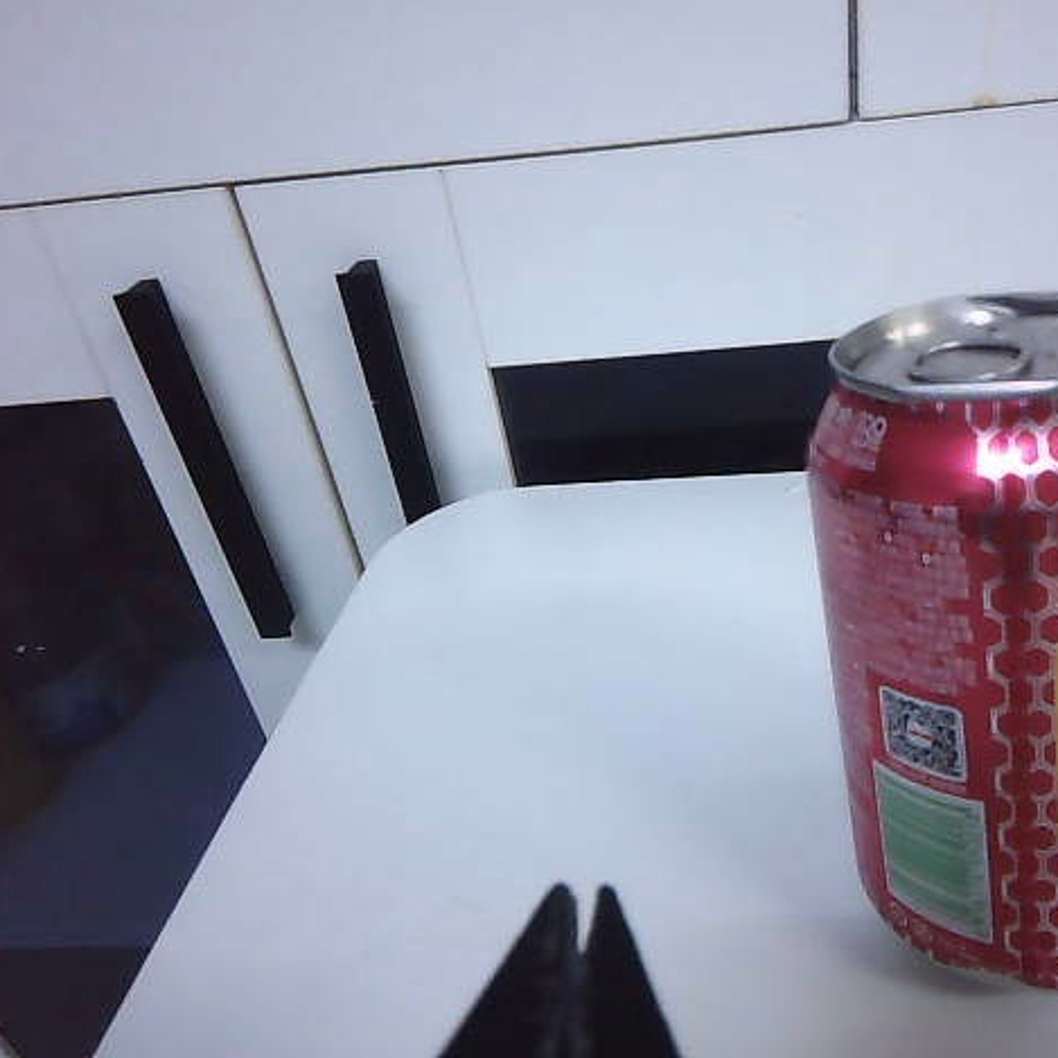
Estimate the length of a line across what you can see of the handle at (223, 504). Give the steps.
Real size ≈ 15.1 cm
Opposite edges: (133, 284), (278, 637)
Apparent size = √((278 - 133)² + (637 - 284)²) = 382 px
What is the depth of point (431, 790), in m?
0.25
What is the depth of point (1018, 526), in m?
0.14
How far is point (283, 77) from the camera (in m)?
0.32
